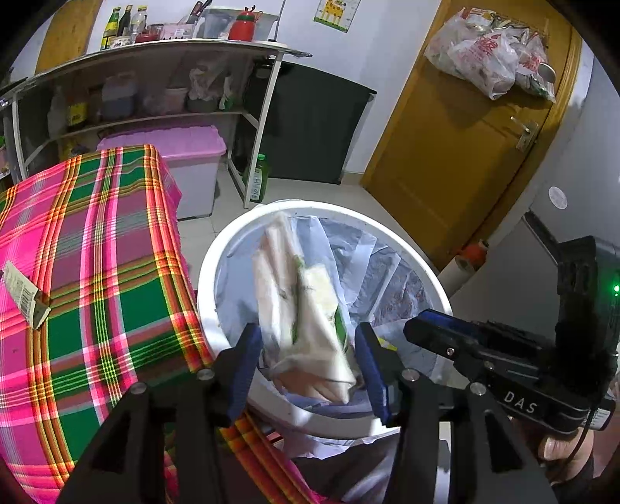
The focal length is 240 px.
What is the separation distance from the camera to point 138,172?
9.25 inches

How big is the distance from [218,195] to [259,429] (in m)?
1.13

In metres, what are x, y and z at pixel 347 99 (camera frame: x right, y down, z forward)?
(0.227, -0.918, 1.065)

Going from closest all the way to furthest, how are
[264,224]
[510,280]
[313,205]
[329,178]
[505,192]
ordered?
[264,224] → [313,205] → [510,280] → [505,192] → [329,178]

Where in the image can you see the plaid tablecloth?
[97,271]

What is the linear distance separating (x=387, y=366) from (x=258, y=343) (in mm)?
60

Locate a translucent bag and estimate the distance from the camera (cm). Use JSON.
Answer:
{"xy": [368, 248], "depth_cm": 29.2}

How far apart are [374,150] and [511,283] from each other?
1.25 metres

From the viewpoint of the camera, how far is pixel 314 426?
116mm

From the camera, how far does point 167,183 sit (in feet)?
1.06

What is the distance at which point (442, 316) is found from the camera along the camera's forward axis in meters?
0.16

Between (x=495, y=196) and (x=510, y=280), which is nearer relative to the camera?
(x=510, y=280)

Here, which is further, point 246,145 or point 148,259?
point 246,145

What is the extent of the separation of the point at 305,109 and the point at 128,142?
869mm

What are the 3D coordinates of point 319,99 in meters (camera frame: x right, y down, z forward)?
(0.066, -0.873, 1.025)

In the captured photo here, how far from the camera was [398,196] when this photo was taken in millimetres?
1327

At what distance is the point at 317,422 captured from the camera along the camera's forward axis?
0.12 meters

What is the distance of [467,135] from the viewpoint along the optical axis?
831mm

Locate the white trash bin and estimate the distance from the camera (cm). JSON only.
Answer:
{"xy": [217, 248], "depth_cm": 18.7}

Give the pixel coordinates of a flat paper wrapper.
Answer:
(23, 295)

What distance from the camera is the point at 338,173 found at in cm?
143.4

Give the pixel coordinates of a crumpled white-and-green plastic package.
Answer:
[306, 302]
